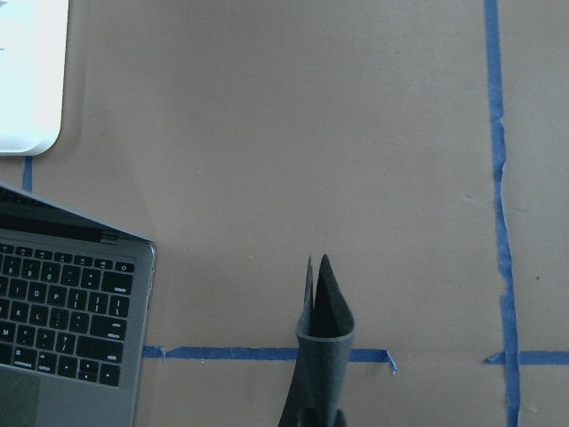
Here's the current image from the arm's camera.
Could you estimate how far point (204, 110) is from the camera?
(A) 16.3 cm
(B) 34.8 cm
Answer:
B
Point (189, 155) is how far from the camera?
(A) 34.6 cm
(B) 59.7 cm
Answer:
A
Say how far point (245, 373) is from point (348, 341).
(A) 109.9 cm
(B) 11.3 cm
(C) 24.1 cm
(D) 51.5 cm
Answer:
C
